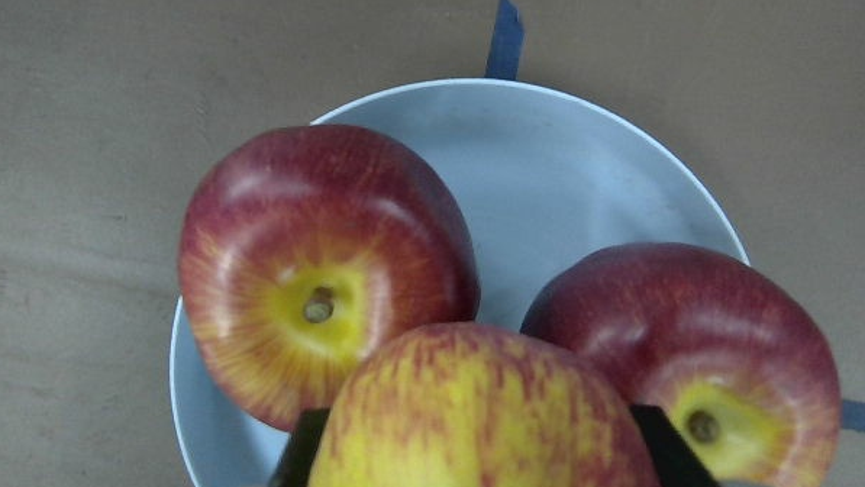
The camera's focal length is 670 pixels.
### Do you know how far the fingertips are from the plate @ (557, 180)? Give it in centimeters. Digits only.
8.7

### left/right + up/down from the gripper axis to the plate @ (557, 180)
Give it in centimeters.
right 2.8, then up 5.9

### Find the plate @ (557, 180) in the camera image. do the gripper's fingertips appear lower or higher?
lower

